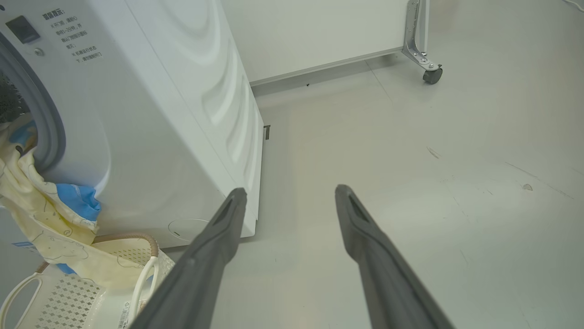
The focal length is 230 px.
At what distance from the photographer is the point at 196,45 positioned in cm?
36.6

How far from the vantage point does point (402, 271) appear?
2.71 inches

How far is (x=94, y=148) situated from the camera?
0.320 metres

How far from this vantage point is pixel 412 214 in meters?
0.480

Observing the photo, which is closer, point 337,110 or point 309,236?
point 309,236

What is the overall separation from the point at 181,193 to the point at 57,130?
7.23 inches

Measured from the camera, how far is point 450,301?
36.4 centimetres

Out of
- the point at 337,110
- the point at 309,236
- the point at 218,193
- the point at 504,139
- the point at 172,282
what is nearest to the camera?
the point at 172,282

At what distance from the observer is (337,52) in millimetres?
833

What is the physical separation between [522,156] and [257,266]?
659 millimetres

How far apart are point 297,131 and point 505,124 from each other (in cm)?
57.8

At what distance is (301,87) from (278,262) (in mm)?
707

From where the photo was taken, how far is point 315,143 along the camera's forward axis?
0.695 meters

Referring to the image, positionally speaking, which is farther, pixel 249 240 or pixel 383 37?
pixel 383 37

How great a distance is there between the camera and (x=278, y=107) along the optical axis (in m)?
0.877

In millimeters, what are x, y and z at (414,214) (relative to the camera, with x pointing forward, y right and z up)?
(479, 265, -106)

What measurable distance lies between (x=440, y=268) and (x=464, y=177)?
0.760 ft

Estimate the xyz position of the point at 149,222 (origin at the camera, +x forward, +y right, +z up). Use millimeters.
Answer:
(443, -277, -114)

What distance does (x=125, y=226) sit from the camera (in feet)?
1.473

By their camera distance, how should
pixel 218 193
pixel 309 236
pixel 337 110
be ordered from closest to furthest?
pixel 218 193 < pixel 309 236 < pixel 337 110

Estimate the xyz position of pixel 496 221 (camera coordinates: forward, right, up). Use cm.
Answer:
(43.0, 40.3, -11.1)

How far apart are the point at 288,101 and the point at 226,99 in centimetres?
45.5

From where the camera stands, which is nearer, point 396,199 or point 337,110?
point 396,199
